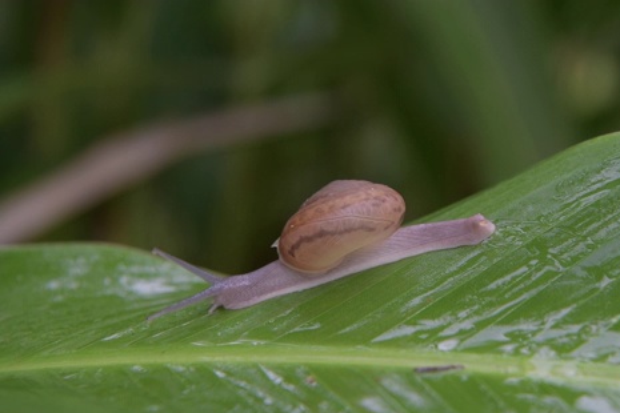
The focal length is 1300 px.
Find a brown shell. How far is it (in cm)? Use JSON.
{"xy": [339, 224], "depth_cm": 16.3}
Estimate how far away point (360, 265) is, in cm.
16.6
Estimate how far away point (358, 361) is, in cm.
14.1
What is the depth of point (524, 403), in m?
0.13
